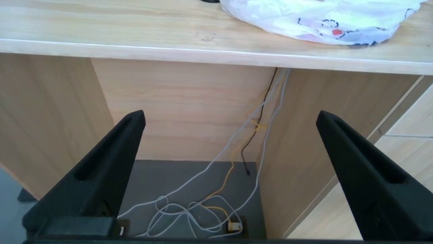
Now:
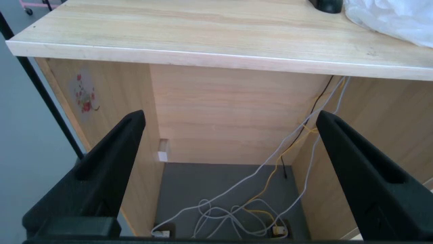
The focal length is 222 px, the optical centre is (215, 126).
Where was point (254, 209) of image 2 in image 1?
[210, 205]
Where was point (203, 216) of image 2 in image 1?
[159, 212]
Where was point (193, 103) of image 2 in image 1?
[142, 99]
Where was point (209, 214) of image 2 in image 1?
[165, 210]
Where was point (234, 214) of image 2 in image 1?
[190, 210]
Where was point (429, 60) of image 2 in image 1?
[266, 45]
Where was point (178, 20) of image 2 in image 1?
[31, 10]
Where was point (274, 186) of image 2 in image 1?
[234, 182]
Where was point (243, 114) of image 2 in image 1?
[195, 110]
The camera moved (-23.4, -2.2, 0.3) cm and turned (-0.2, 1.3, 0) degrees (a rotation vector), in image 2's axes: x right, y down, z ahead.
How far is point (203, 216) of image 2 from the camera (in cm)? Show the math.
Match in image 1: (159, 212)
Lens distortion: small
With the camera's turn undone = (159, 212) rotated by (0.2, -1.3, 0) degrees = (154, 212)
Parallax in x = 154 - 203 = -49 px
Pixels from centre = 154 - 215 = -61 px
Depth = (focal length * move right - pixels from centre * move ahead) / parallax = (222 * (-23.4) - (-61) * 0.3) / (-49) = (-5194.8 - (-18.3)) / (-49) = -5176.5 / (-49) = 105.6 cm
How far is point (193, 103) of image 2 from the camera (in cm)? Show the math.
Match in image 1: (142, 99)
Lens distortion: small
With the camera's turn undone = (142, 99) rotated by (0.2, -1.3, 0) degrees = (136, 98)
Parallax in x = 136 - 193 = -57 px
Pixels from centre = 136 - 215 = -79 px
Depth = (focal length * move right - pixels from centre * move ahead) / parallax = (222 * (-23.4) - (-79) * 0.3) / (-57) = (-5194.8 - (-23.7)) / (-57) = -5171.1 / (-57) = 90.7 cm
